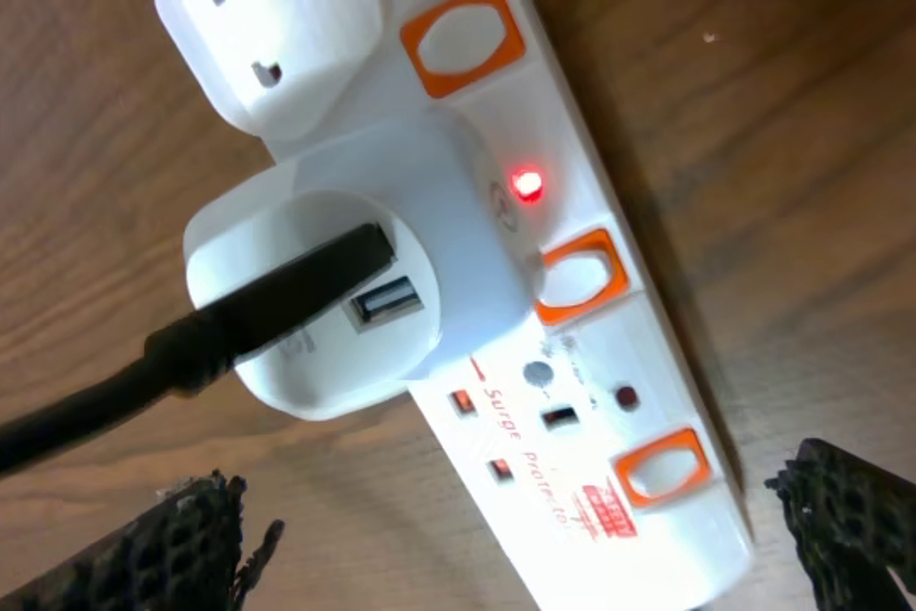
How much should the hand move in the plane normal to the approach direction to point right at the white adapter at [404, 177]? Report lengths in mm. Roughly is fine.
left: 14 mm and up: 53 mm
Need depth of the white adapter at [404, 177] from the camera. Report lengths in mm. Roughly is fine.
88 mm
